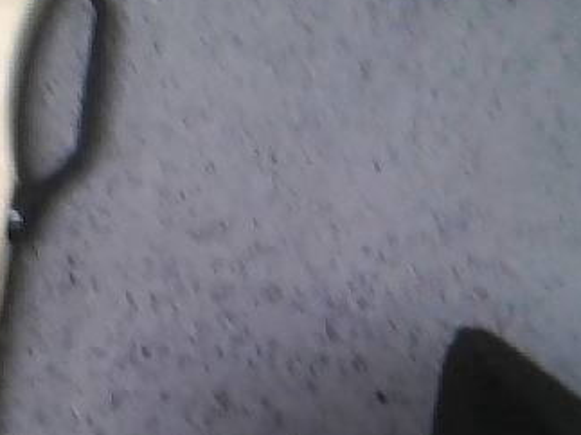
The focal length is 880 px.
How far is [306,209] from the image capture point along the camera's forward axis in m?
0.289

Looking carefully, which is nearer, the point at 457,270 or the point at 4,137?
the point at 4,137

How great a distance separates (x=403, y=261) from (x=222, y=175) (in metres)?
0.064

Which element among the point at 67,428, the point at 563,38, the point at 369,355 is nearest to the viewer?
the point at 67,428

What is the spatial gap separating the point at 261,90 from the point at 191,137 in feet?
0.099

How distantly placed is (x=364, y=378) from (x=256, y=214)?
0.060 m

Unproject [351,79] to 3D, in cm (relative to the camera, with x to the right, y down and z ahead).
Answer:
(2.1, -4.8, 30.8)

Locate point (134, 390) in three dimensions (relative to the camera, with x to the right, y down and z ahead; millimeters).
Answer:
(-47, 51, 262)

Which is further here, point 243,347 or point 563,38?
point 563,38

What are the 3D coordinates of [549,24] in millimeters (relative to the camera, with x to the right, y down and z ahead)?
(92, -70, 326)

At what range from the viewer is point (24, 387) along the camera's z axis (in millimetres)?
257

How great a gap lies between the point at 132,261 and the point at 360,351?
76 millimetres

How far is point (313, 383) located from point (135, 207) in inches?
3.07

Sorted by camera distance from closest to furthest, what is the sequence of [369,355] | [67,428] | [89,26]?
[67,428] < [369,355] < [89,26]

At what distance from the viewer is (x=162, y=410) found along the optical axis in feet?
0.859

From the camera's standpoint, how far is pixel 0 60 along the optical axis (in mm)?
273

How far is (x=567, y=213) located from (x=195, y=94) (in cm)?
12.9

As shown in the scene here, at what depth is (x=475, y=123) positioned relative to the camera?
309mm

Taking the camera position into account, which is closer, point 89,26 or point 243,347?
point 243,347

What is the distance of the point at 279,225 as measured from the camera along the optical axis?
0.939 feet

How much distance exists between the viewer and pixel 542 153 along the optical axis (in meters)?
0.308

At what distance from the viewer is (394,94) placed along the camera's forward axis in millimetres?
308

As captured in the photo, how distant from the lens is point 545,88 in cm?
31.6
